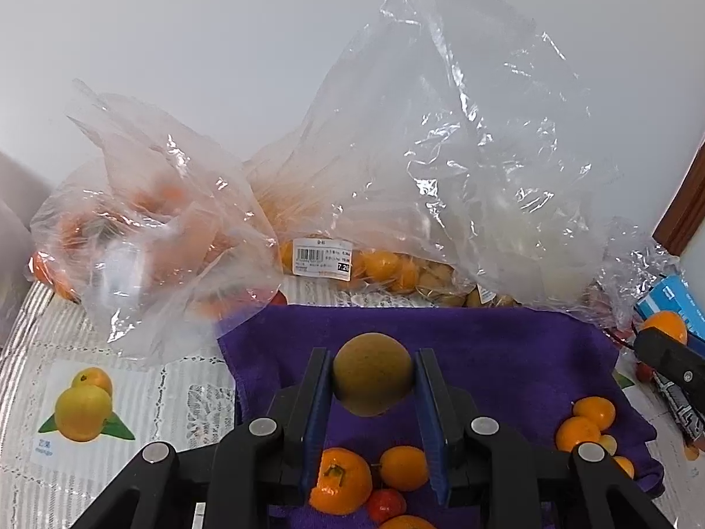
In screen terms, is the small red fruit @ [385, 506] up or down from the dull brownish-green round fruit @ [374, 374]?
down
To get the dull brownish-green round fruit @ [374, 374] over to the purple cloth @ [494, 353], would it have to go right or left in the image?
right
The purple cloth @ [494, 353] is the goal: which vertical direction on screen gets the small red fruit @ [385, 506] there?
up
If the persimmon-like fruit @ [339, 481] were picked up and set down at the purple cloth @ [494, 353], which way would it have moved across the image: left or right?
right
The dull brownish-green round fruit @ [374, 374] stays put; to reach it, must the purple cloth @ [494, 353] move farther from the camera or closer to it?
closer
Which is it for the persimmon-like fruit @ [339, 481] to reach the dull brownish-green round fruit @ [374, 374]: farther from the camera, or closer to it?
closer
